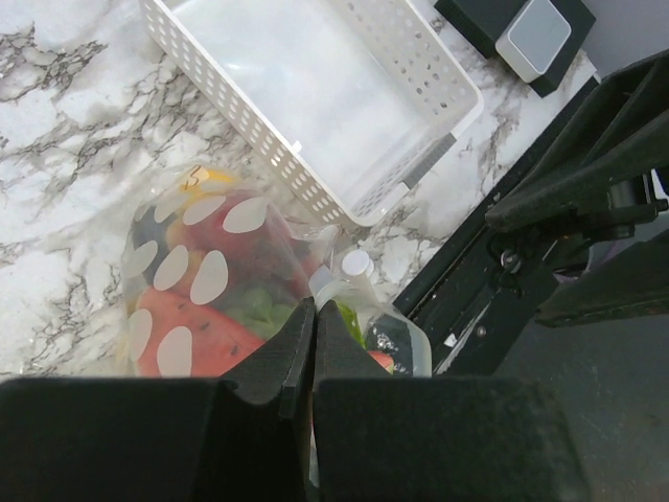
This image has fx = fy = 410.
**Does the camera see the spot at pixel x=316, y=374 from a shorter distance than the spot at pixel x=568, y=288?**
yes

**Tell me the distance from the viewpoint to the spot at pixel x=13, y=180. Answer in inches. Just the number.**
13.4

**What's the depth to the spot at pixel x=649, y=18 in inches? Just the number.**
22.4

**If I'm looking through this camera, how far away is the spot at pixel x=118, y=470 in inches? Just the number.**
1.1

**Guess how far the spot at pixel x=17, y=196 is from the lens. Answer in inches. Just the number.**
13.4

